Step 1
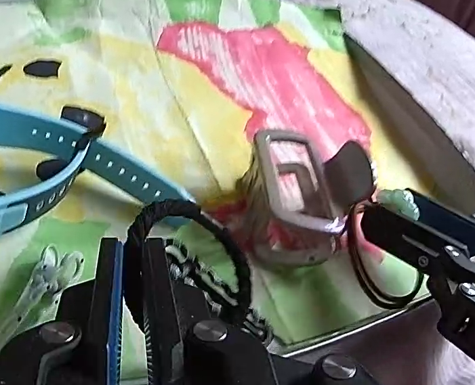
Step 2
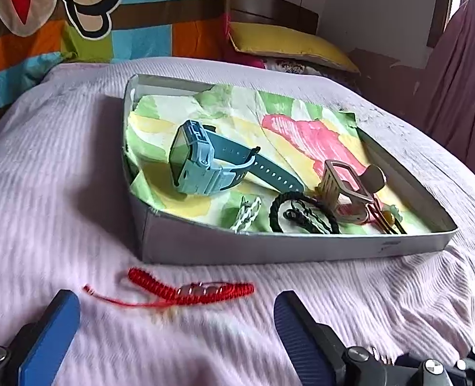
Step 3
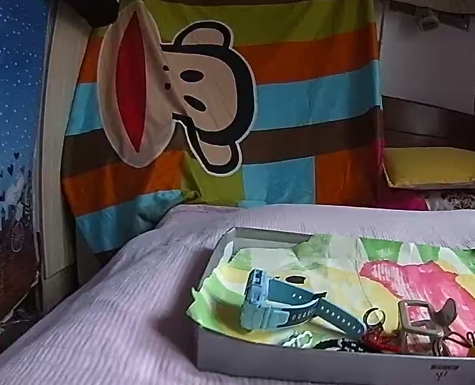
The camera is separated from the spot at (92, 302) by 12.7 inches.
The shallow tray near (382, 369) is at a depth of 9.9 inches.
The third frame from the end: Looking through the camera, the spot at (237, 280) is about 6.2 inches away.
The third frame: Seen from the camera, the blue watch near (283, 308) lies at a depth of 12.3 inches.
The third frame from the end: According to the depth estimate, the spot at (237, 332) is 3.2 inches from the camera.
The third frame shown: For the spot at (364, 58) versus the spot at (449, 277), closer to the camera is the spot at (449, 277).
